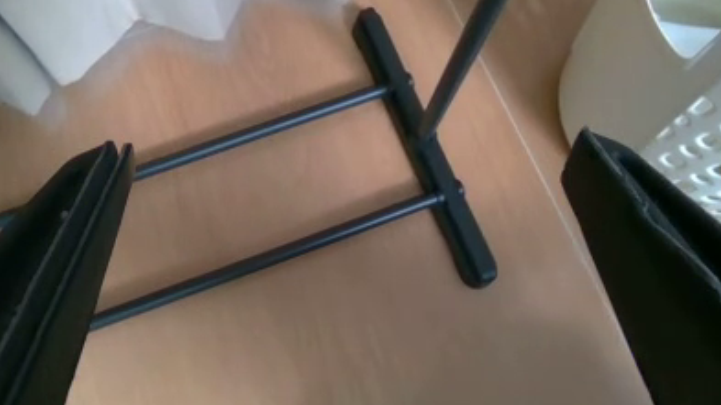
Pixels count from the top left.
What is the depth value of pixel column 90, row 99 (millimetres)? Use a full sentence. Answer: Pixel column 90, row 99 sits 790 mm from the camera.
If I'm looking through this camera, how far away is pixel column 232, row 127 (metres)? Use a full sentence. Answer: The range from the camera to pixel column 232, row 127 is 0.800 m.
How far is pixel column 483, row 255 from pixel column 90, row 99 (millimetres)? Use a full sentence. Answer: In the real scene, pixel column 483, row 255 and pixel column 90, row 99 are separated by 556 mm, point to point.
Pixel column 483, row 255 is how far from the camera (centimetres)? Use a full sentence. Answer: From where the picture was taken, pixel column 483, row 255 is about 75.3 cm away.
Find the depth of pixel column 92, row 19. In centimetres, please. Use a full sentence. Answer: Looking through the camera, pixel column 92, row 19 is about 69.6 cm away.
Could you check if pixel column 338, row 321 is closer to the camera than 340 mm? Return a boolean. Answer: false
